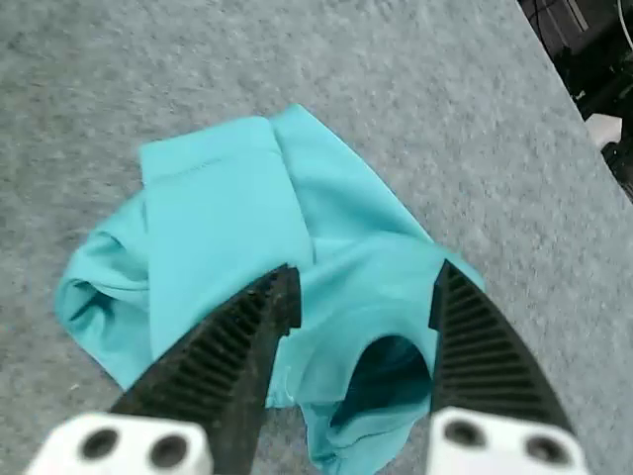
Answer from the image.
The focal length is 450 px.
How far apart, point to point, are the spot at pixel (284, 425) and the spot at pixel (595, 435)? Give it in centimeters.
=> About 22.5 centimeters, straight-line.
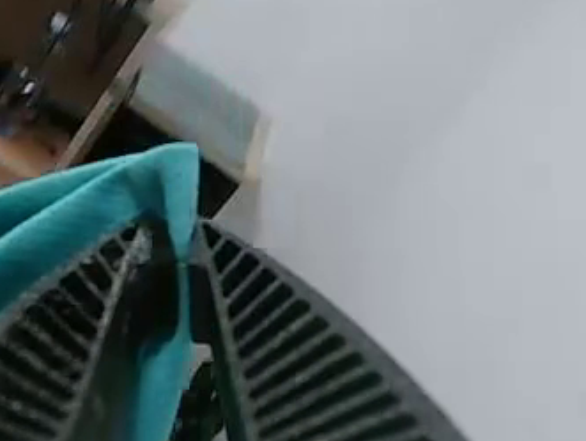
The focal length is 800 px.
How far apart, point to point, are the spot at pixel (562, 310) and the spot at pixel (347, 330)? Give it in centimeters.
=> About 120.5 centimeters, straight-line.
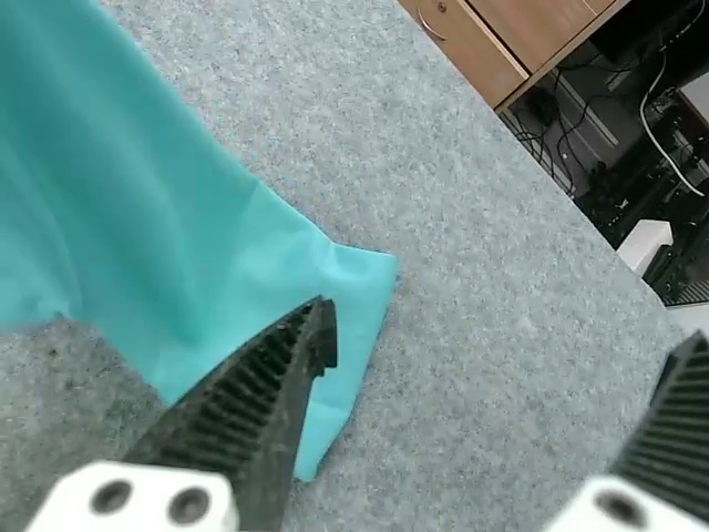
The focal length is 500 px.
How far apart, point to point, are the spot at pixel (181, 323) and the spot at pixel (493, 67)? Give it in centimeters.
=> About 108.6 centimeters, straight-line.
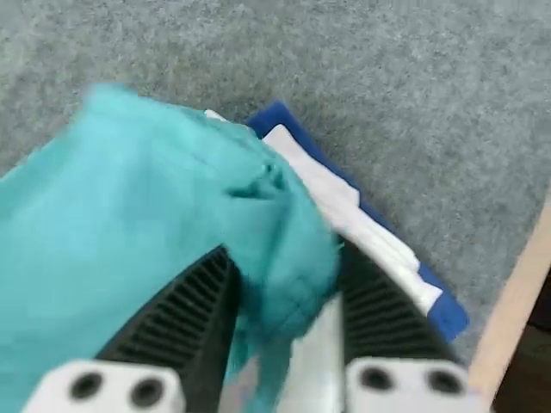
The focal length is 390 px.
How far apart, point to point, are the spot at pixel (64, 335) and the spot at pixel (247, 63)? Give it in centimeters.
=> About 17.4 centimeters, straight-line.
